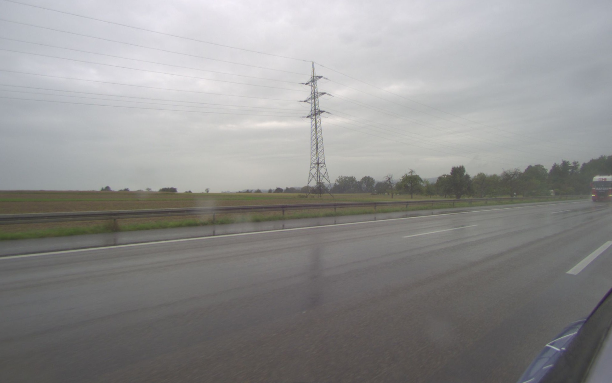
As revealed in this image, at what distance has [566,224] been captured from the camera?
13.4 meters

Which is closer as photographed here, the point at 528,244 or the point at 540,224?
the point at 528,244

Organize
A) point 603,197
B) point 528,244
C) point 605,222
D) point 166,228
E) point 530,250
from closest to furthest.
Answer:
1. point 530,250
2. point 528,244
3. point 166,228
4. point 605,222
5. point 603,197

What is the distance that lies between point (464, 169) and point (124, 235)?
235ft

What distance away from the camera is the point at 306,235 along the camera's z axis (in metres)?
10.2

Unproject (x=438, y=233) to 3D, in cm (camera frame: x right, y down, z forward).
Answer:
(448, 144, 1038)

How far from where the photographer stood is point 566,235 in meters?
10.2

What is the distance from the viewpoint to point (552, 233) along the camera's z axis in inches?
409

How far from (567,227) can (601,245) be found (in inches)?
167

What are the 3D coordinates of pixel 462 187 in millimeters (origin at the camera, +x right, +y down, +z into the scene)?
(35084, -70, 69077)

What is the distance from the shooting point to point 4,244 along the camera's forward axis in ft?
28.2

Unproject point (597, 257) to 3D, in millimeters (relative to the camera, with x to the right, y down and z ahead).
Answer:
(6503, 1468, 6956)

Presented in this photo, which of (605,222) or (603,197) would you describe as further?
(603,197)

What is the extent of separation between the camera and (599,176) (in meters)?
48.8

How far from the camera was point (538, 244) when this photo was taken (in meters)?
8.67

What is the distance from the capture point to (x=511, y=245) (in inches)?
328

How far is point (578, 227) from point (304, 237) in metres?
11.2

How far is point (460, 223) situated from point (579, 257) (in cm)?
688

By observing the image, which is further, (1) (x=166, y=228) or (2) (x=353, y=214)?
(2) (x=353, y=214)

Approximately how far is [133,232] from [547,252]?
1216 cm

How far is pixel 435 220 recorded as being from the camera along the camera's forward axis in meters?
14.9

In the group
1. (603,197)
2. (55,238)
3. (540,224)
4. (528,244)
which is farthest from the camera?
(603,197)

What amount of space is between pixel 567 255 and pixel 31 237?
14.8 m
